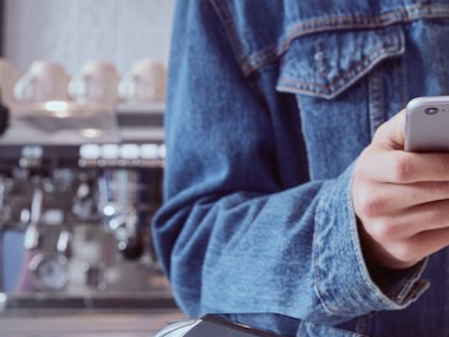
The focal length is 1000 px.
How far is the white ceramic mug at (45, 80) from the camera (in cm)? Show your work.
Edges: (17, 81), (70, 80)
True size ≈ 12.1 cm
Apparent size = √((70 − 17)² + (81 − 80)²) = 53 px
Distance = focal length × true size / apparent size = 1000 × 12.1 / 53 = 228.3 cm
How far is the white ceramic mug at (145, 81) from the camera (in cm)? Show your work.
Edges: (120, 83), (166, 82)
True size ≈ 10.8 cm
Apparent size = √((166 − 120)² + (83 − 82)²) = 46 px
Distance = focal length × true size / apparent size = 1000 × 10.8 / 46 = 234.8 cm
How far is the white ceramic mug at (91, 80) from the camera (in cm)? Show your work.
Edges: (70, 83), (119, 83)
True size ≈ 11.3 cm
Apparent size = 119 − 70 = 49 px
Distance = focal length × true size / apparent size = 1000 × 11.3 / 49 = 230.6 cm
